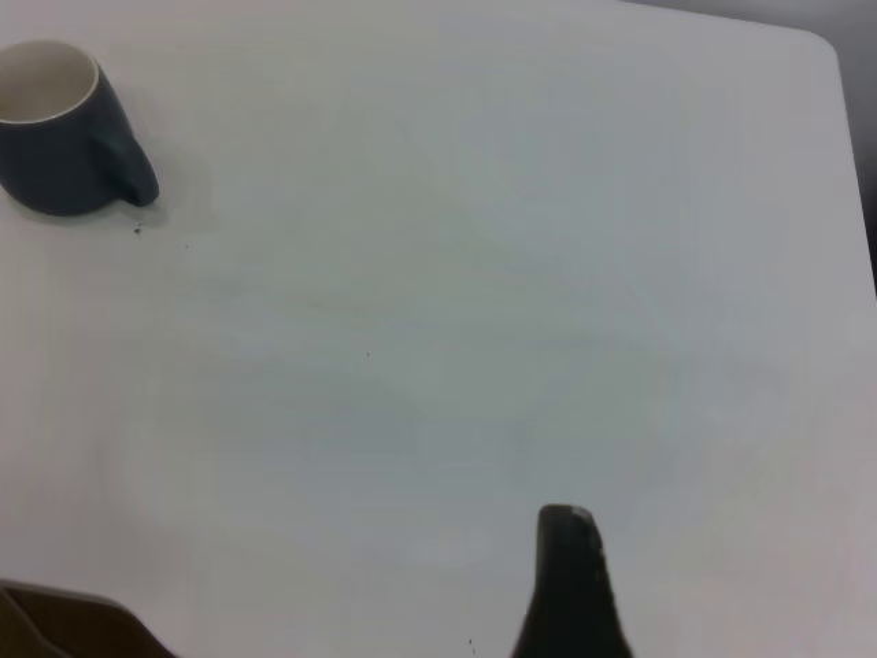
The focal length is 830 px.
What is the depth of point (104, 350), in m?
0.528
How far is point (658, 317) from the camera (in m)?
0.566
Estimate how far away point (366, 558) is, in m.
0.469
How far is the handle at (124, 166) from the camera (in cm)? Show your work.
Actual size ≈ 5.7 cm
Endpoints: (103, 134), (150, 204)
Apparent size = √((150 - 103)² + (204 - 134)²) = 84 px
Depth = focal length × actual size / apparent size = 830 × 5.7 / 84 = 56.3 cm
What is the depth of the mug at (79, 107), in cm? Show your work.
Actual size ≈ 10.6 cm
Endpoints: (79, 50), (79, 213)
Apparent size = 213 - 50 = 163 px
Depth = focal length × actual size / apparent size = 830 × 10.6 / 163 = 54.0 cm
